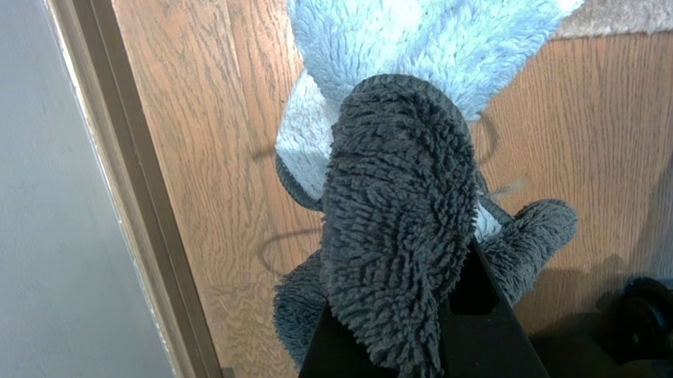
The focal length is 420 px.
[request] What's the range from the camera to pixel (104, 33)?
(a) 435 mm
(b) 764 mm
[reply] a
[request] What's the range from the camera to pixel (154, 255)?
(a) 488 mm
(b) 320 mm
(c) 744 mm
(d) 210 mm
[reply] a
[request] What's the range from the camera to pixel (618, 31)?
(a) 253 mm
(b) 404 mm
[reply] b
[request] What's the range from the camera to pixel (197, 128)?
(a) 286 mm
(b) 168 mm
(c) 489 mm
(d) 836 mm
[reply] c
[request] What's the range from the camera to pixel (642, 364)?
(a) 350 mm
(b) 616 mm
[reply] a
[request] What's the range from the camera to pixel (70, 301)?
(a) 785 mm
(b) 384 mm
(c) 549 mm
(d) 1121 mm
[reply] b
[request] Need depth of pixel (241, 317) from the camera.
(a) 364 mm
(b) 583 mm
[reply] b
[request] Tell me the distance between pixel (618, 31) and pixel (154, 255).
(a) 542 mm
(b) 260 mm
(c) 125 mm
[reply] a
